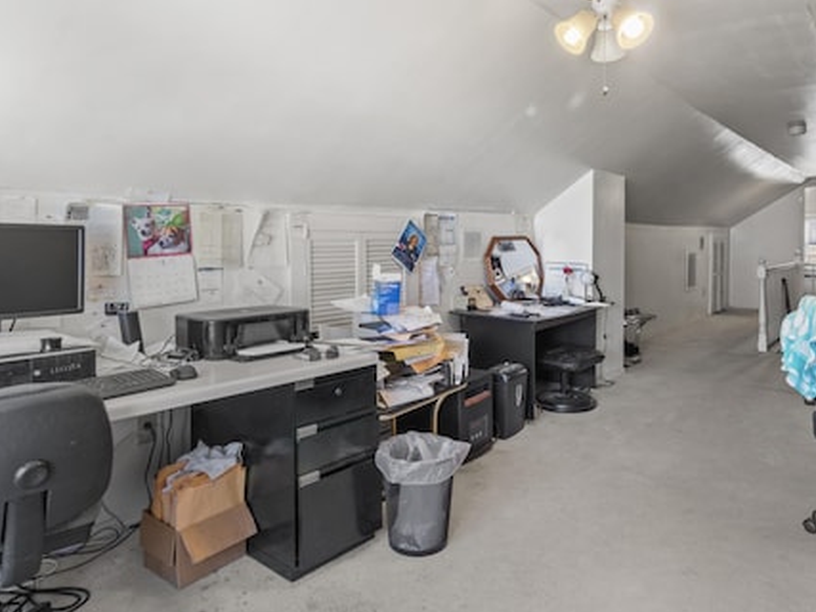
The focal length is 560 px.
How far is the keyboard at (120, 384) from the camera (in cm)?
186.0
